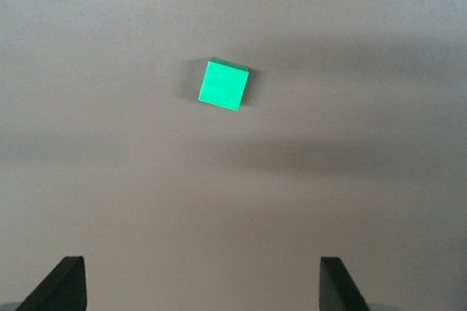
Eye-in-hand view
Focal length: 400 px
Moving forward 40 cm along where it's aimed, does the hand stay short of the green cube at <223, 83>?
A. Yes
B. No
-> B
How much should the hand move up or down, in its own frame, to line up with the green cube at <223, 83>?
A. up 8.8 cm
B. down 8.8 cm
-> A
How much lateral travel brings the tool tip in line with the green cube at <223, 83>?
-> Right 0.6 cm
